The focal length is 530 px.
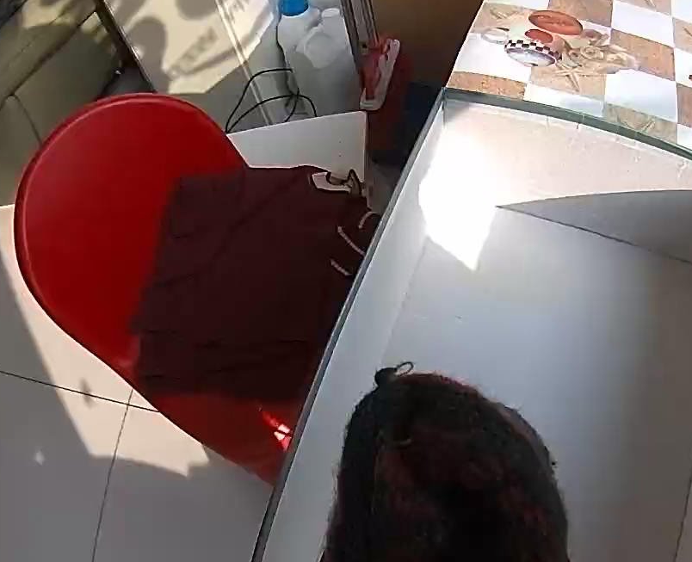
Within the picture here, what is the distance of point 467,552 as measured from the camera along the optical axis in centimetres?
7.0

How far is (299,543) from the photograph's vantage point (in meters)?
0.219

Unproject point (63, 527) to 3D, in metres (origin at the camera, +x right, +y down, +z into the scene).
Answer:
(-0.597, 0.445, 0.878)

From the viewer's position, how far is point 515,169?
1.038 feet

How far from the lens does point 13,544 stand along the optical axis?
2.909 ft

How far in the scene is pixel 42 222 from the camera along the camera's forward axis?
1.731ft

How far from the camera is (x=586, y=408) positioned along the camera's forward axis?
0.900 ft

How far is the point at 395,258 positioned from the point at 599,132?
134 mm

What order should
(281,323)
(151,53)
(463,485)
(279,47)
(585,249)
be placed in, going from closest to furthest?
(463,485), (585,249), (281,323), (151,53), (279,47)

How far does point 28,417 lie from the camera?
1011 mm

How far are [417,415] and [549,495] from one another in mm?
25

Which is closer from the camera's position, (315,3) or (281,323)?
(281,323)

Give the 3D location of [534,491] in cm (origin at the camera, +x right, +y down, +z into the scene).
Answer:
(2.9, 3.2, 7.3)

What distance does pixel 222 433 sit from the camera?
0.594 metres

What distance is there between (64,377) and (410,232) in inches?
39.61

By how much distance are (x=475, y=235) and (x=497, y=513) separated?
11.29 inches

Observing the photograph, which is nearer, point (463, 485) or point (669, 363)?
point (463, 485)
